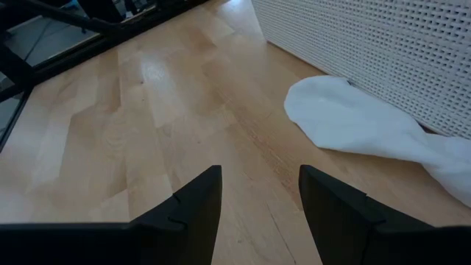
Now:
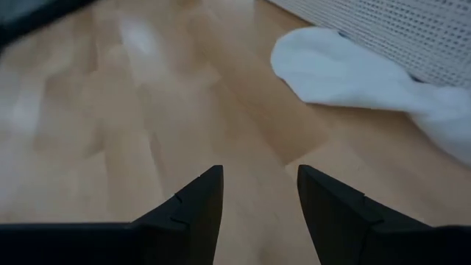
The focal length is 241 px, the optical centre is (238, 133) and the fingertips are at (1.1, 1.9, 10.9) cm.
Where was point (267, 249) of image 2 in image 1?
out of view
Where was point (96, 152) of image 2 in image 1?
[119, 192]
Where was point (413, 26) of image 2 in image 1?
[418, 81]
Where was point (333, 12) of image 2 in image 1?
[341, 62]
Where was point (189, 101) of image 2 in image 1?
[206, 142]
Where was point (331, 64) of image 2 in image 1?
[342, 111]
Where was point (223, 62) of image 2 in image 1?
[238, 104]
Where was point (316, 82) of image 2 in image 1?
[328, 128]
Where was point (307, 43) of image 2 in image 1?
[318, 90]
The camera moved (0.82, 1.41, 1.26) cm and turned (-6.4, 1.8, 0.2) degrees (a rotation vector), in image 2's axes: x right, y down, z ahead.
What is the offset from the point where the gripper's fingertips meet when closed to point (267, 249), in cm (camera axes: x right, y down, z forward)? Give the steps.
Same point in image 1: out of view, so can't triangulate
Depth ≈ 13.6 cm
Right of the camera = (x - centre x) × depth / focal length = (267 - 238) × 13.6 / 241 = 1.6 cm
Down from the camera = (y - centre y) × depth / focal length = (249 - 133) × 13.6 / 241 = 6.5 cm
Offset = (right, down, depth) - fingertips = (1.6, 6.5, 13.6) - (1.1, 1.9, 10.9) = (0.5, 4.6, 2.7) cm
Between the fingers? no
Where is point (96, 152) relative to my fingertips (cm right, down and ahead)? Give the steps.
Same point in image 1: (119, 192)
Lens distortion: small
With the camera's turn undone = (119, 192) rotated by (6.4, -1.8, -0.2) degrees = (112, 165)
Parallax in x = 112 - 96 = 16 px
Pixels from centre = 112 - 238 = -126 px
Depth = (focal length × move right - pixels from centre × move ahead) / parallax = (241 × 0.82 - (-126) × 1.26) / 16 = (197.62 - (-158.76)) / 16 = 356.38 / 16 = 22.3 cm
Right of the camera ≈ -13.3 cm
Down from the camera ≈ 1.8 cm
Offset = (right, down, depth) - fingertips = (-13.3, 1.8, 22.3) - (1.1, 1.9, 10.9) = (-14.4, -0.1, 11.4) cm
Between the fingers? no
